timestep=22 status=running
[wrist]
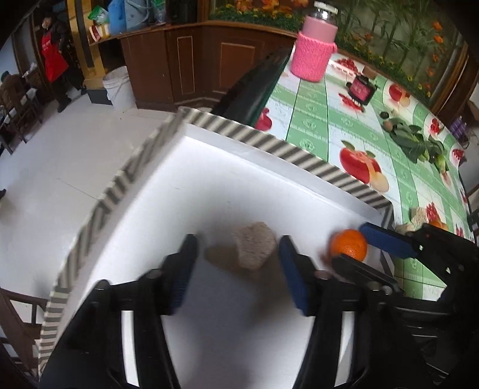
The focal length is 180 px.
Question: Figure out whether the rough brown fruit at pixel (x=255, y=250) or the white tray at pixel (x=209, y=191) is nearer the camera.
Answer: rough brown fruit

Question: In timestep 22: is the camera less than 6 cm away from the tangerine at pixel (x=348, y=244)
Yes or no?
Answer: no

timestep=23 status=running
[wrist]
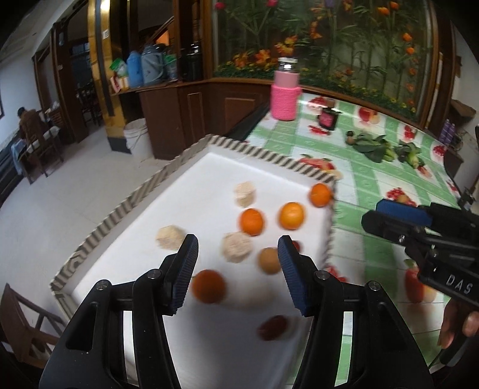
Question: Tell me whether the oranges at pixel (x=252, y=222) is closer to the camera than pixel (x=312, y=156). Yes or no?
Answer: yes

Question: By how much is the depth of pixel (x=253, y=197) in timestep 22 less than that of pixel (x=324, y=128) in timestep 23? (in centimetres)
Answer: 31.8

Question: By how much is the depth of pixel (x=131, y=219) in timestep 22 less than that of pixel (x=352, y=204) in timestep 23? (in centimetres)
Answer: 13.1

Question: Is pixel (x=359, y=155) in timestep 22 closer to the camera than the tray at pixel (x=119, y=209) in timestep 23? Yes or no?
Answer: no

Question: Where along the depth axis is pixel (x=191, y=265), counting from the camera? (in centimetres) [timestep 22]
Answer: 10.0

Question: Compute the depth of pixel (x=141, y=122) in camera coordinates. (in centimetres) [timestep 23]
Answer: 159.5

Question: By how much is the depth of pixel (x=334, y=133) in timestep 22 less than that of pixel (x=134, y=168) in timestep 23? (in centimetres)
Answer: 138.2

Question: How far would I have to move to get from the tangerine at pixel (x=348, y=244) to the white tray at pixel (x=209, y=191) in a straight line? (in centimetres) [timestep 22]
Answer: 12.1

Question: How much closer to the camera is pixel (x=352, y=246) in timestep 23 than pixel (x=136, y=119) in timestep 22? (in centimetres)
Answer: 108.1

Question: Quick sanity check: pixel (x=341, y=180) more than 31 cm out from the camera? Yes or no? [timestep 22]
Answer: no

